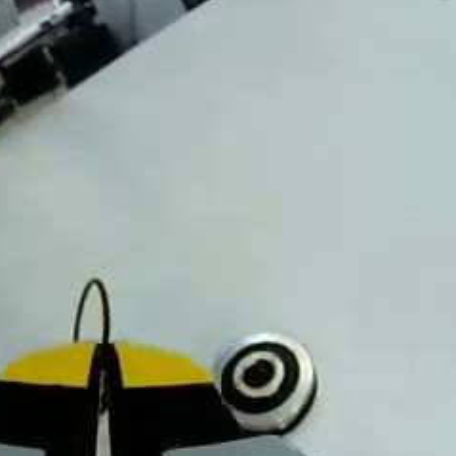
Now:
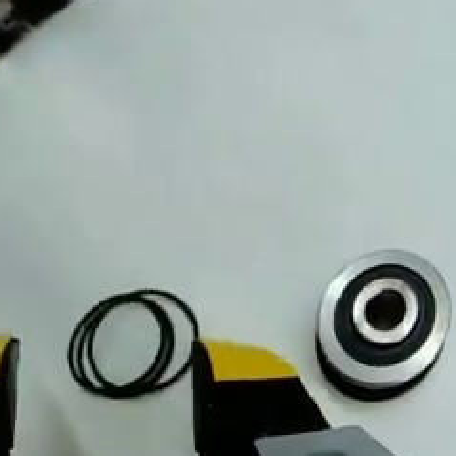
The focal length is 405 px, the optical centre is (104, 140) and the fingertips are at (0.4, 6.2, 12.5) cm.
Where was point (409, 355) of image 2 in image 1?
[274, 408]
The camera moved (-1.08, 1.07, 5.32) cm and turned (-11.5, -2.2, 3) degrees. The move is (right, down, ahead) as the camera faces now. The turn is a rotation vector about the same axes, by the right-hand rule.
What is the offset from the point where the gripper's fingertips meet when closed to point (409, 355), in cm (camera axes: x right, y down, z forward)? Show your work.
In image 1: (274, 408)
Lens distortion: too large to triangulate
Estimated depth: about 7.2 cm
Right of the camera: about 8.1 cm
Down from the camera: about 5.7 cm
Offset = (right, down, depth) - fingertips = (8.1, 5.7, 7.2) - (0.4, 6.2, 12.5) = (7.7, -0.5, -5.3) cm
Would the fingertips close on that exact spot? no
